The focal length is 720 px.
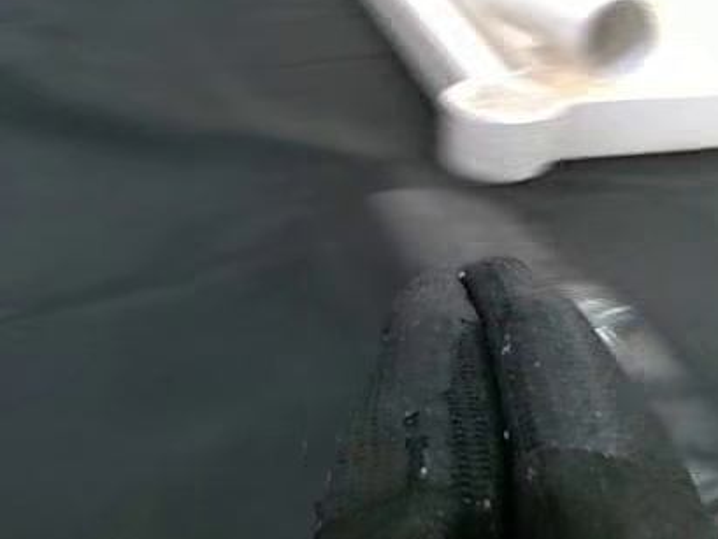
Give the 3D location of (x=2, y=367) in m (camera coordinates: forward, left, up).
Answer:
(0.238, 0.112, -0.030)

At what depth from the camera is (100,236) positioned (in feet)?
0.99

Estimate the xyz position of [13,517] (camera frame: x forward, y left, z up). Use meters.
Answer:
(0.193, 0.087, -0.062)

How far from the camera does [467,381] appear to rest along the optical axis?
69 millimetres

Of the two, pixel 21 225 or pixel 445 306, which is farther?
pixel 21 225

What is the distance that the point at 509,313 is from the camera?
7.5 cm

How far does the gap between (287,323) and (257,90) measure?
0.22m

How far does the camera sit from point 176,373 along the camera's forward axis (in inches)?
9.30

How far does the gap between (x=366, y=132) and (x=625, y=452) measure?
335 mm

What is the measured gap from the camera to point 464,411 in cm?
6.6

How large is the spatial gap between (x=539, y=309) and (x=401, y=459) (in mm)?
23

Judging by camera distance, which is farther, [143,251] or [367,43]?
[367,43]

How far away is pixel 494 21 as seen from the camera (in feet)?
1.49

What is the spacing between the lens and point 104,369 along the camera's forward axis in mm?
238

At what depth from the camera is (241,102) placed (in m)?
0.41

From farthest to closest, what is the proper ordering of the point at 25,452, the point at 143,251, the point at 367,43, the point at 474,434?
the point at 367,43
the point at 143,251
the point at 25,452
the point at 474,434

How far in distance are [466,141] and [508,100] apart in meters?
0.03

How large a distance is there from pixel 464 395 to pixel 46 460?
17.4cm

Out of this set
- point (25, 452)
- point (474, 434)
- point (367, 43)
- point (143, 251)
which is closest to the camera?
point (474, 434)

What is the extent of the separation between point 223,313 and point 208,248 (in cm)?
4.3

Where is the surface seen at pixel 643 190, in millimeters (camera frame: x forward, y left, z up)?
(335, -138, 38)

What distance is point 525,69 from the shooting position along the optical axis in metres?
0.38

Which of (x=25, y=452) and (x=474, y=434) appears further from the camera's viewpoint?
(x=25, y=452)
